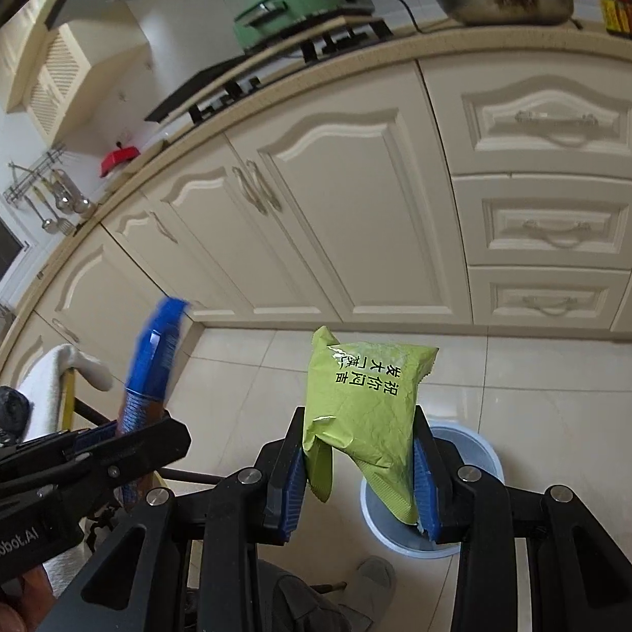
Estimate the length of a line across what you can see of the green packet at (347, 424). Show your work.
Physical size: about 3.6 cm
Edge pixels: (304, 421), (413, 430)
Apparent size = sqrt((413 - 304)^2 + (430 - 421)^2) = 109 px
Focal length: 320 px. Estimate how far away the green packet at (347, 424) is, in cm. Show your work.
Depth = focal length * physical size / apparent size = 320 * 3.6 / 109 = 10.6 cm
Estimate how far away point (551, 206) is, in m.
0.462
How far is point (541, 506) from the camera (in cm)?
6.4
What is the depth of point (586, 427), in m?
0.625
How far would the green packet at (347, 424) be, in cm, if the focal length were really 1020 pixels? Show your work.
Depth = focal length * physical size / apparent size = 1020 * 3.6 / 109 = 33.7 cm
